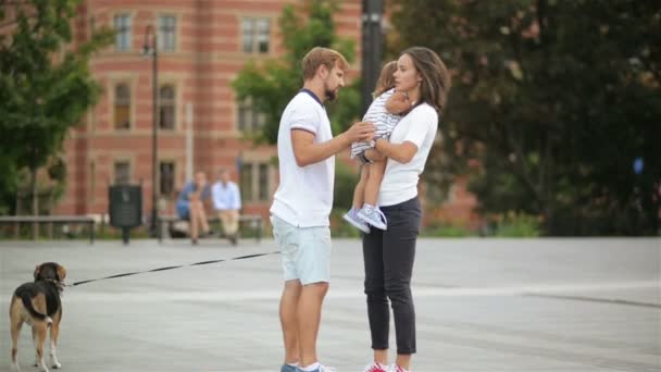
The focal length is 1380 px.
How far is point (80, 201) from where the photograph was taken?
2655 inches

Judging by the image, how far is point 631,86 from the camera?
39.9 meters

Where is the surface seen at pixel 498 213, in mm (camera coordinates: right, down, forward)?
(6485, 1070, 53375)

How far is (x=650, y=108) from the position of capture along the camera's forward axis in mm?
39781

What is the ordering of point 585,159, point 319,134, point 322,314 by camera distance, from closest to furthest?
point 319,134 → point 322,314 → point 585,159

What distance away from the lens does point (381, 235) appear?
8297 mm

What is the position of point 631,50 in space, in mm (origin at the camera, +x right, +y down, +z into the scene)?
(8678, -3907, 39906)

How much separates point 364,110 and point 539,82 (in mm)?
15212

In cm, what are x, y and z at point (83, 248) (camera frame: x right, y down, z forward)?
(-479, 121, 2677)

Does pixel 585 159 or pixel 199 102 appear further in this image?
pixel 199 102

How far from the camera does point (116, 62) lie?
64.3 metres

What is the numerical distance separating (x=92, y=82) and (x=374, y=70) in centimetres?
757

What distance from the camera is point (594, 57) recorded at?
3984 cm

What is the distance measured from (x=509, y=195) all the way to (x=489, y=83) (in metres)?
11.4

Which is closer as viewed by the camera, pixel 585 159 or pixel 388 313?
pixel 388 313

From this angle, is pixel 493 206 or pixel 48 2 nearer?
pixel 48 2

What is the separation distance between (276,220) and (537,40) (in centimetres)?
3633

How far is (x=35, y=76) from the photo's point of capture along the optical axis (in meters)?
31.5

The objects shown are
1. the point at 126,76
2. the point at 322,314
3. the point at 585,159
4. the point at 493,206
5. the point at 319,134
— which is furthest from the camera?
the point at 126,76

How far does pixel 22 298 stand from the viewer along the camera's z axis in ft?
28.5

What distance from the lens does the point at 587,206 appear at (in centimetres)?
4341

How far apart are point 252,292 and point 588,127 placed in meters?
27.1

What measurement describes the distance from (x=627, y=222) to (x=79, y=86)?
16994mm
